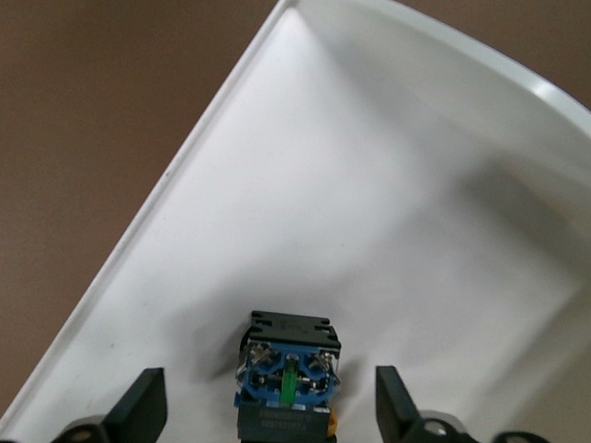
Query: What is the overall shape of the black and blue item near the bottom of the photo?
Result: Boxy and rectangular
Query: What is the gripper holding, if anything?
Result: Nothing, its fingers are open
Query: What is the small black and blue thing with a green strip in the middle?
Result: It looks like an electrical component, such as a relay, with metal terminals.
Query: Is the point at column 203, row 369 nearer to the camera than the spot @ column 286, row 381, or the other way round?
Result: spot @ column 286, row 381
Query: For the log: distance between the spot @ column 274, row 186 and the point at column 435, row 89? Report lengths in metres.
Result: 0.066
